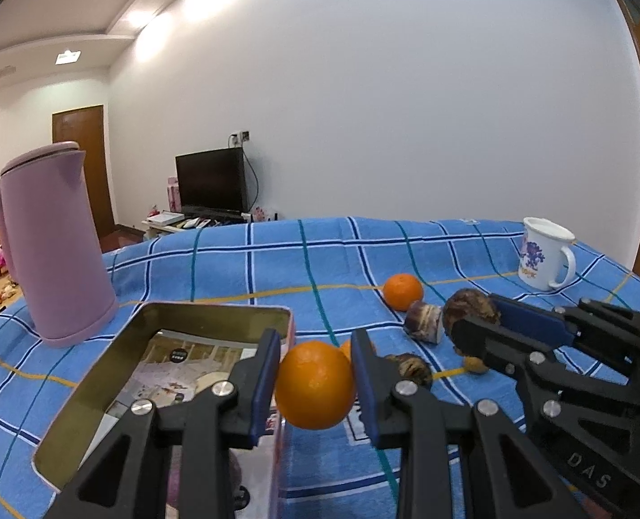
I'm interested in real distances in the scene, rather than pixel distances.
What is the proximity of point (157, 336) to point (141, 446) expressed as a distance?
22.3 cm

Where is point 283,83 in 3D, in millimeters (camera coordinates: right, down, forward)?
(-217, -1087, 1422)

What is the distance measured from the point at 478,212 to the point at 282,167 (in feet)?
3.791

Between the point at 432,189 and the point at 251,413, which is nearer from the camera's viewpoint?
the point at 251,413

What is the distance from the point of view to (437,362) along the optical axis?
219 millimetres

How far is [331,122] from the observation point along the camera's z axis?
138.4 cm

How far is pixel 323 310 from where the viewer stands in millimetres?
301

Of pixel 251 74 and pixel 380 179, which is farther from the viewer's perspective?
pixel 251 74

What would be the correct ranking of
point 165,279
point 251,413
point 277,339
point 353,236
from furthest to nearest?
point 353,236 → point 165,279 → point 277,339 → point 251,413

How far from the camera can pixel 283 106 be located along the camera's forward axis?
1.480 m

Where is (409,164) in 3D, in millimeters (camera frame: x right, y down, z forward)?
(446, -477, 1263)

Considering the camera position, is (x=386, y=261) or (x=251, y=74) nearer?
(x=386, y=261)

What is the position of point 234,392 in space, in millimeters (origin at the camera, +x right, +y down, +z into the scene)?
(-26, 40, 73)

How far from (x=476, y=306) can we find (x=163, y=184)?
2.905 meters

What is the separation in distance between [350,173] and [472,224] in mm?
1082

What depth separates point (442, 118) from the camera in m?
1.097

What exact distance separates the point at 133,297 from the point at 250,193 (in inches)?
63.01

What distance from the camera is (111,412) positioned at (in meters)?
0.145

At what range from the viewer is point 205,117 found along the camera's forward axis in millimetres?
1812

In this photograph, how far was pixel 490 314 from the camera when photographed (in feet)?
0.369

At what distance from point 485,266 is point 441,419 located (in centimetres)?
41.3

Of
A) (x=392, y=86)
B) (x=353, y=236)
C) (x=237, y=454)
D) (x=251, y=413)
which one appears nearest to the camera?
(x=251, y=413)

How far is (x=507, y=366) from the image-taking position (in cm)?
8.7
